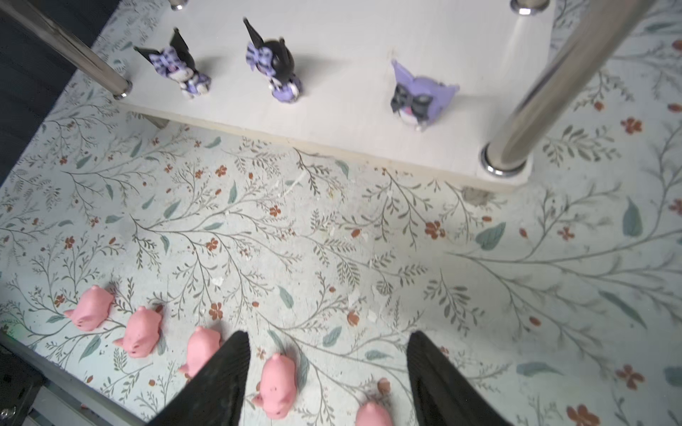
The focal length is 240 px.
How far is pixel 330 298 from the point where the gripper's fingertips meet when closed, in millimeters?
155

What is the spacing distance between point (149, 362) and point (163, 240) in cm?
13.2

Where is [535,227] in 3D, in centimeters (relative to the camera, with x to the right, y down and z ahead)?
(19.2, 1.7, 22.1)

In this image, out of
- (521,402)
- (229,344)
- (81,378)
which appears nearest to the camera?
(229,344)

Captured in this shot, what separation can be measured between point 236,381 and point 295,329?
6.77 inches

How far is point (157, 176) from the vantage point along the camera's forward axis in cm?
35.5

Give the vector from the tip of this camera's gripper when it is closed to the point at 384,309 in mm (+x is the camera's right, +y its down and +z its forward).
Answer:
(55, 41, 135)

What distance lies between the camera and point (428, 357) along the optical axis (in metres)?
0.08

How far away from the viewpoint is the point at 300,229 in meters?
0.28

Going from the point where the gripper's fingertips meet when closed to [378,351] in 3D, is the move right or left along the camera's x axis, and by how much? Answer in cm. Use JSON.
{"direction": "right", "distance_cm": 4.7}

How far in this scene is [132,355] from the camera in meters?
0.26

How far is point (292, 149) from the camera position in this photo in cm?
31.4

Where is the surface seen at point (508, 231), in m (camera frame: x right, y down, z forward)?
(0.170, 0.021, 0.226)

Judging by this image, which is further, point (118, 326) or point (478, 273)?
point (118, 326)

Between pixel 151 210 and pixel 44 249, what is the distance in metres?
0.19

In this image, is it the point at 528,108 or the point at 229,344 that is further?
the point at 528,108

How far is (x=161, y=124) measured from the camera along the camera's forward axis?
0.38 m

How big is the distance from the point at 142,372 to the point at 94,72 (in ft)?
1.12

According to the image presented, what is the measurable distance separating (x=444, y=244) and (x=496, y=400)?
0.12m

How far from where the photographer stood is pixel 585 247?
208 mm

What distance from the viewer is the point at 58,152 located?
43.2 centimetres

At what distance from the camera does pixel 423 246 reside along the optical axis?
0.24 metres

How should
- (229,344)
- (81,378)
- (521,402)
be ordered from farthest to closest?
(81,378)
(521,402)
(229,344)

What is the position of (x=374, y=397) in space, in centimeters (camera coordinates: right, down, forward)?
(4.0, 15.6, 21.0)

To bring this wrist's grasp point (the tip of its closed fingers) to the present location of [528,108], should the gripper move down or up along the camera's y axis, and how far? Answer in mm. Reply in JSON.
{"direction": "up", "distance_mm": 102}

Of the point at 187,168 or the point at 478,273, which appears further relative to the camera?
the point at 187,168

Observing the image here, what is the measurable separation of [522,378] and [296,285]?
0.677ft
